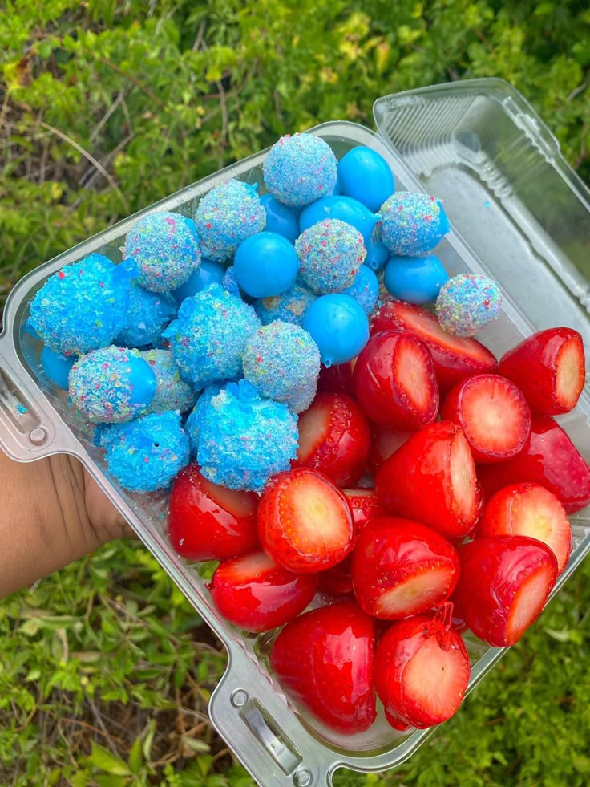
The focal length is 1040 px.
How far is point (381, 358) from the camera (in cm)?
37.4
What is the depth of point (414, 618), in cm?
35.3
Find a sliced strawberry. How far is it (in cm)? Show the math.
Location: (437, 341)
Edge pixels: (382, 307), (495, 370)
Apparent size = sqrt((495 - 382)**2 + (370 - 307)**2) = 129 px
Actual size ~ 4.9 cm
Depth = focal length * actual size / apparent size = 1040 * 4.9 / 129 = 39.5 cm
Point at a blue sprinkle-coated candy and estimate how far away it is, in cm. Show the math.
Location: (245, 438)
Edge pixels: (231, 488), (257, 392)
Apparent size = sqrt((257 - 231)**2 + (488 - 392)**2) = 99 px
Actual size ~ 3.4 cm
Depth = focal length * actual size / apparent size = 1040 * 3.4 / 99 = 35.7 cm
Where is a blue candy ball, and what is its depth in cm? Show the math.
Location: (163, 250)
Edge pixels: (155, 212), (170, 290)
Apparent size = sqrt((170 - 155)**2 + (290 - 212)**2) = 79 px
Actual size ~ 2.8 cm
Depth = focal length * actual size / apparent size = 1040 * 2.8 / 79 = 36.9 cm
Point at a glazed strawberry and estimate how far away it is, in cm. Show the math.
Location: (329, 664)
Edge pixels: (313, 610), (350, 733)
Apparent size = sqrt((350 - 313)**2 + (733 - 610)**2) = 128 px
Actual size ~ 4.4 cm
Depth = focal length * actual size / apparent size = 1040 * 4.4 / 128 = 35.8 cm
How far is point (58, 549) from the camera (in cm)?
43.0
